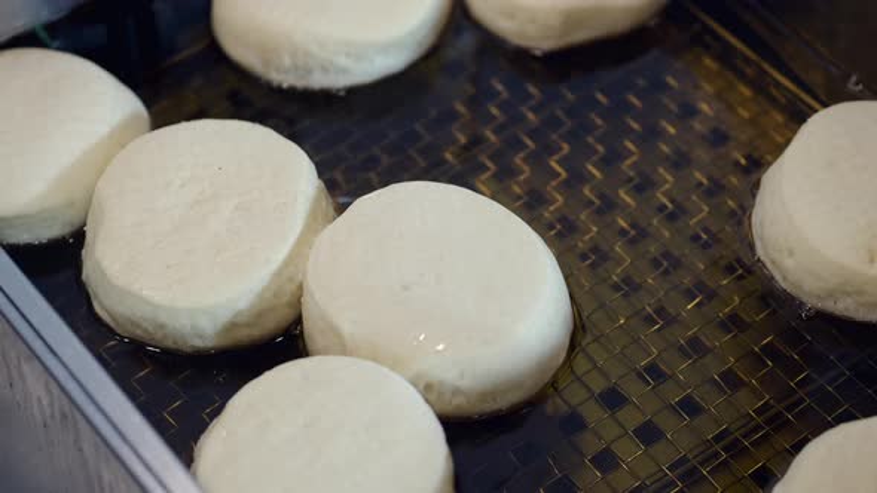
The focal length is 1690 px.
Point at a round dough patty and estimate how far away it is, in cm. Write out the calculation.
Pixel: (440, 297)
Edges: (315, 244), (565, 348)
Span in pixels = √((565 − 315)² + (348 − 244)²) = 271 px
True span ≈ 8.3 cm
Depth = focal length × true span / span in pixels = 1690 × 8.3 / 271 = 51.8 cm
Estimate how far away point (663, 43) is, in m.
0.64
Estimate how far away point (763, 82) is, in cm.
62.4
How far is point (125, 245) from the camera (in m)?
0.53
